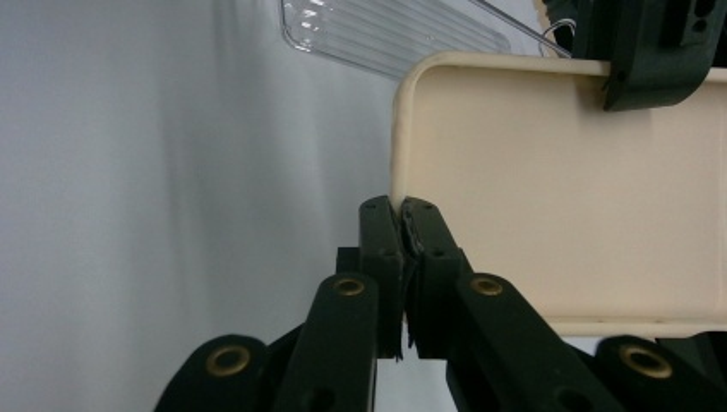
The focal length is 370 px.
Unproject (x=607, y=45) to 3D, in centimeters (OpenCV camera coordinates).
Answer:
(7.3, -4.8, 11.0)

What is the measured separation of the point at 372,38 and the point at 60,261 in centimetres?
20.5

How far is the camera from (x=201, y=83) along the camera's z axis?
166mm

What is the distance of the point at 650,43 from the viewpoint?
97 mm

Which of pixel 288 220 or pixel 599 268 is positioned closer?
pixel 599 268

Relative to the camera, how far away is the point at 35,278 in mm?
115

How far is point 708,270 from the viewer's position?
118 millimetres

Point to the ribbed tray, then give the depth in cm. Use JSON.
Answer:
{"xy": [386, 35], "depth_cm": 25.2}

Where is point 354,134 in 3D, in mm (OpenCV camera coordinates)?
(-5, -40, 211)

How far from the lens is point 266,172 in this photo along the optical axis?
17.3 cm

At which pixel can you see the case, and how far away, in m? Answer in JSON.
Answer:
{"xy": [558, 198], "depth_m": 0.101}

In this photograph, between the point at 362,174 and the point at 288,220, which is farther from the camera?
the point at 362,174

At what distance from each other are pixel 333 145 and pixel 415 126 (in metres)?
0.11

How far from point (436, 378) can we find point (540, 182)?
137 millimetres

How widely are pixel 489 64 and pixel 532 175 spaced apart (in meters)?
0.03

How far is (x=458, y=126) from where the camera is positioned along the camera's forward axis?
0.10 metres

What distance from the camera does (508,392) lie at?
0.160ft

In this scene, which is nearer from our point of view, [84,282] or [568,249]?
[568,249]

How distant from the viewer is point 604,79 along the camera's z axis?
113 mm
